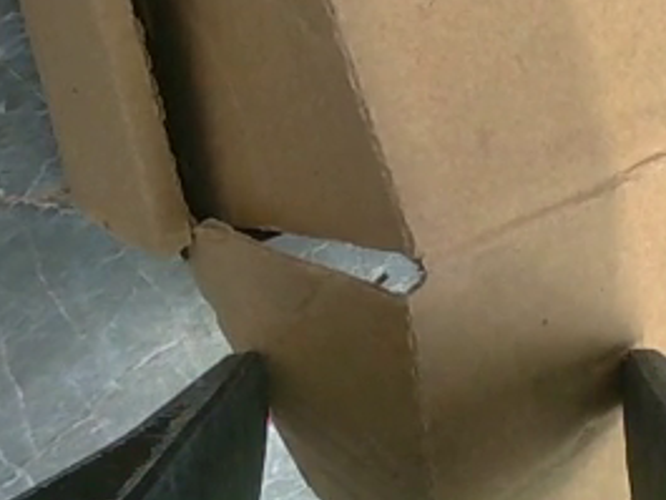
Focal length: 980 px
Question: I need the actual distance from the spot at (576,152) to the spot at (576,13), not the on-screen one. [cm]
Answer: approx. 1.8 cm

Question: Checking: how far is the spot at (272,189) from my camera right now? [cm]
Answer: approx. 13.3 cm

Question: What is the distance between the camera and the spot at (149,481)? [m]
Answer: approx. 0.098 m

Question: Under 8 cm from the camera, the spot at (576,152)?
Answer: nope

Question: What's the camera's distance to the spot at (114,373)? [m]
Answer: approx. 0.209 m

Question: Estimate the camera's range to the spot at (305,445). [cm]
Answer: approx. 15.2 cm

